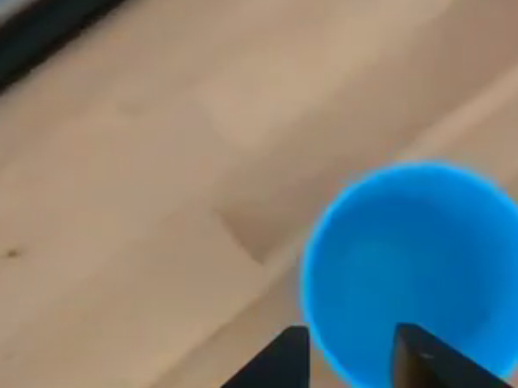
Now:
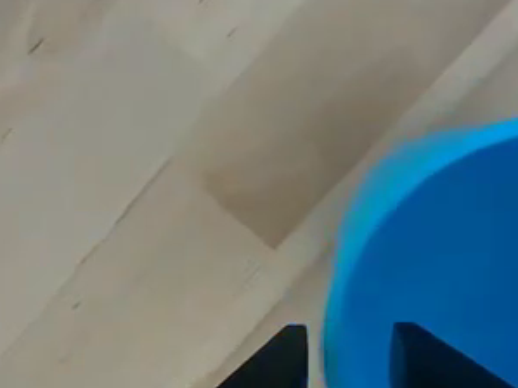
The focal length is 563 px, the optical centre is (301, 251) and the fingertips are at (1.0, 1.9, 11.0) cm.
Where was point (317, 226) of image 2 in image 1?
[291, 248]
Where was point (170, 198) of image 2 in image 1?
[191, 219]
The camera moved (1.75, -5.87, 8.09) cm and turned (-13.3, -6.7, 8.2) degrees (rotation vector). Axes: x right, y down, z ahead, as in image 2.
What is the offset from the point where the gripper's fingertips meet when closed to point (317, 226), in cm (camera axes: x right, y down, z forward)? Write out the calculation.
Match in image 1: (291, 248)
Lens distortion: small
Without the rotation = (291, 248) rotated by (13.3, 6.7, -8.2) degrees = (348, 111)
Shift in y = 111 - 226 = -115 px
Pixels from centre = 111 - 251 = -140 px
Depth = (focal length · move down - pixels from centre · move ahead) / shift = (563 · (-5.87) - (-140) · 8.09) / (-115) = (-3304.81 - (-1132.6)) / (-115) = -2172.21 / (-115) = 18.9 cm
Right of the camera = (x - centre x) · depth / focal length = (317 - 301) · 18.9 / 563 = 0.5 cm
Down from the camera = (y - centre y) · depth / focal length = (226 - 251) · 18.9 / 563 = -0.8 cm
Offset = (right, down, depth) - fingertips = (0.5, -0.8, 18.9) - (1.0, 1.9, 11.0) = (-0.5, -2.7, 7.9) cm
Between the fingers? no
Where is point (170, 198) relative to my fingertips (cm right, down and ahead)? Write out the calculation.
Match in image 1: (191, 219)
Lens distortion: small
Without the rotation = (191, 219) rotated by (13.3, 6.7, -8.2) degrees = (242, 98)
Shift in y = 98 - 198 = -100 px
Pixels from centre = 98 - 251 = -153 px
Depth = (focal length · move down - pixels from centre · move ahead) / shift = (563 · (-5.87) - (-153) · 8.09) / (-100) = (-3304.81 - (-1237.77)) / (-100) = -2067.04 / (-100) = 20.7 cm
Right of the camera = (x - centre x) · depth / focal length = (170 - 301) · 20.7 / 563 = -4.8 cm
Down from the camera = (y - centre y) · depth / focal length = (198 - 251) · 20.7 / 563 = -1.9 cm
Offset = (right, down, depth) - fingertips = (-4.8, -1.9, 20.7) - (1.0, 1.9, 11.0) = (-5.8, -3.8, 9.7) cm
Between the fingers? no
